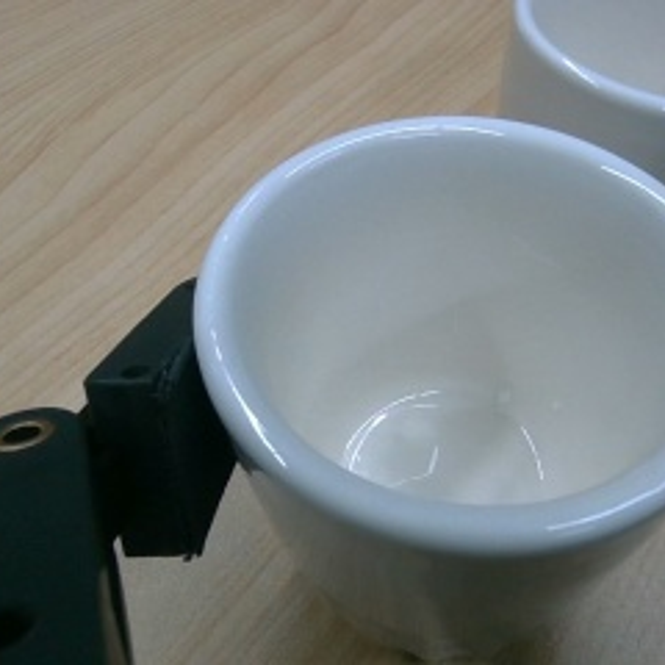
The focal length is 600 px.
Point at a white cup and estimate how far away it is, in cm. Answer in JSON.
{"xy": [475, 328], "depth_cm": 11.6}
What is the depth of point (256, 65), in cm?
22.3
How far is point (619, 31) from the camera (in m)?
0.132
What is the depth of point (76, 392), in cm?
14.0
